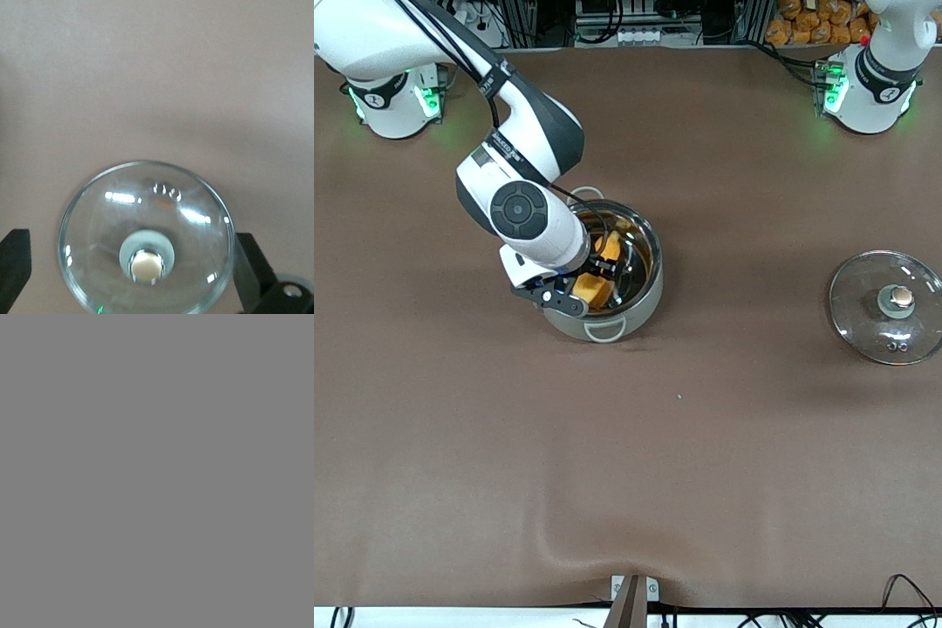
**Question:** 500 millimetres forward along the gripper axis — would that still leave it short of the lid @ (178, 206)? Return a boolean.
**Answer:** false

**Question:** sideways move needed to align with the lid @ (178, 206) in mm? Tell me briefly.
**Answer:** Should be 43 millimetres right.

